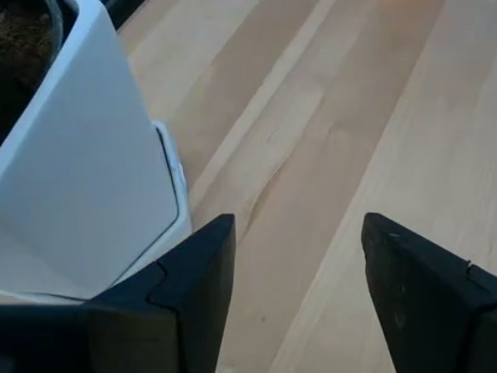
| the white pot at (x=67, y=214) side relative to gripper (left/right) | Left |
| fingers to the white pot at (x=67, y=214) forward along the gripper's pointing direction | 2.6 cm |
